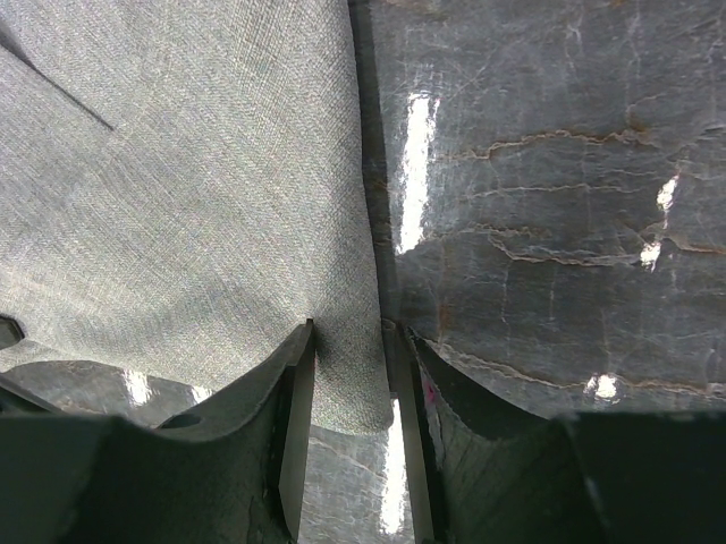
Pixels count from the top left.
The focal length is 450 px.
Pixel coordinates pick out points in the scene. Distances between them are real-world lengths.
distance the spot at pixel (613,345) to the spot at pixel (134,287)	0.178 meters
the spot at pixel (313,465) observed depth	0.202 meters
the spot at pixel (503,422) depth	0.072 meters
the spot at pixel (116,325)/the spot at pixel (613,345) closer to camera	the spot at pixel (613,345)
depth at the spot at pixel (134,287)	0.185 meters
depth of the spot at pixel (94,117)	0.184 meters
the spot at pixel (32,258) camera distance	0.203 meters
